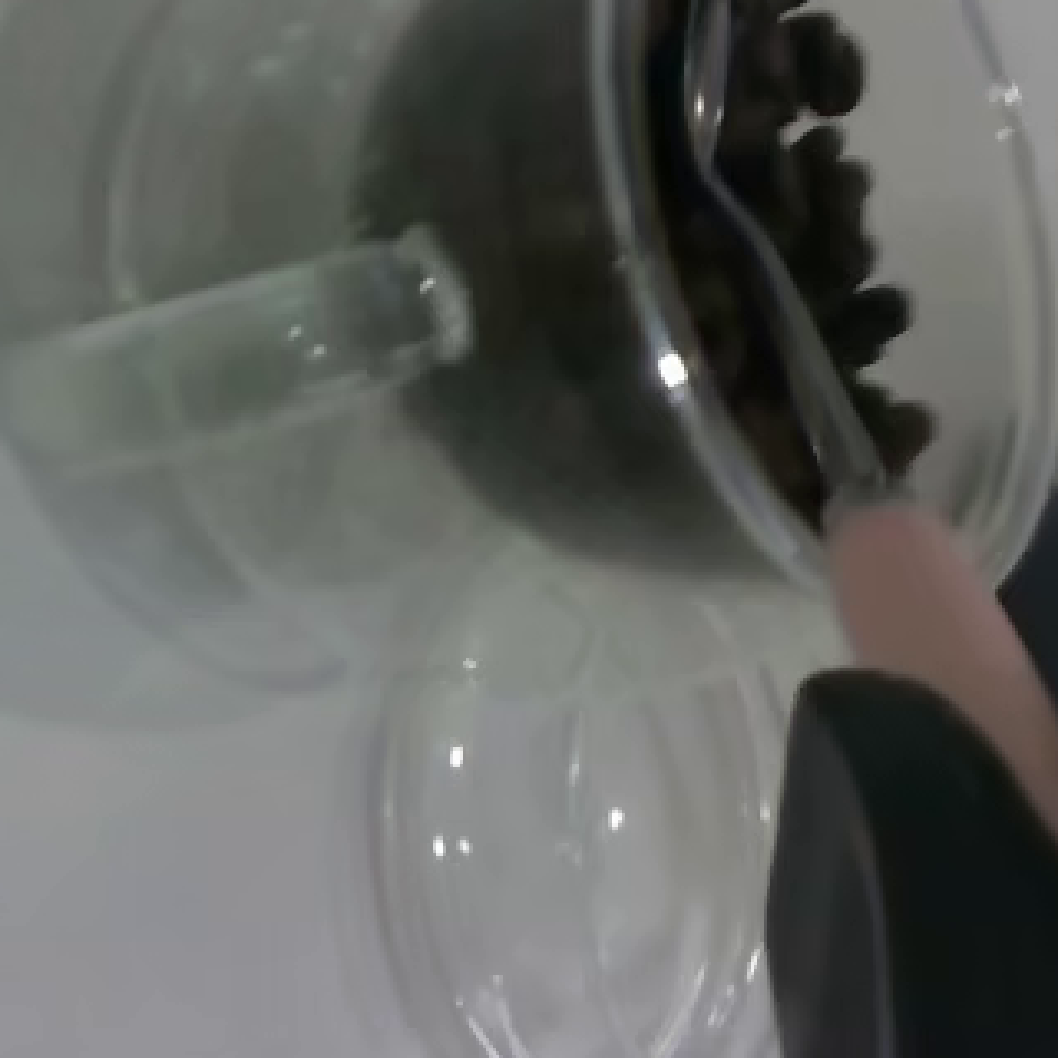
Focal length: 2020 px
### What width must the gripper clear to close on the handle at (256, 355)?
About 0.013 m.

